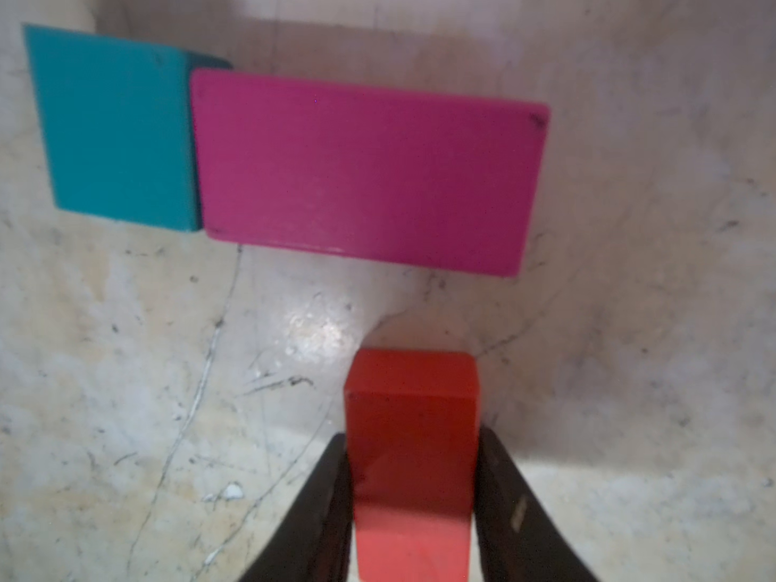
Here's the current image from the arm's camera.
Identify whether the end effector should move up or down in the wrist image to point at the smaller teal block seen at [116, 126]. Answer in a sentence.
In the wrist camera frame, the gripper points at the smaller teal block seen at [116, 126] by going up.
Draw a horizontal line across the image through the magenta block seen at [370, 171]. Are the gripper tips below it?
Yes.
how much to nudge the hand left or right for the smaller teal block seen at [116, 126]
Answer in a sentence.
The left-right offset of the smaller teal block seen at [116, 126] with respect to the end effector is 5.5 centimeters left.
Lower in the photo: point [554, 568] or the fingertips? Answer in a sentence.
Point [554, 568] is lower in the photo.
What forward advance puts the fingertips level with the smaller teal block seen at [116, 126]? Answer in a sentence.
In the pointing direction, the distance still to close between the jaws and the smaller teal block seen at [116, 126] is 0.7 centimeters.
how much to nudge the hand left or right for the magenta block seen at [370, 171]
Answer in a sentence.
To be in line with the magenta block seen at [370, 171], the fingertips should slide 0.7 centimeters left.
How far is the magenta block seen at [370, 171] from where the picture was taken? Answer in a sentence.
From the viewpoint of this photo, the magenta block seen at [370, 171] is 6.4 centimeters away.
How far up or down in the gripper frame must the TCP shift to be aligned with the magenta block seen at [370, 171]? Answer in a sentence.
To line the gripper up with the magenta block seen at [370, 171] in its own frame, it must move 7.2 centimeters up.
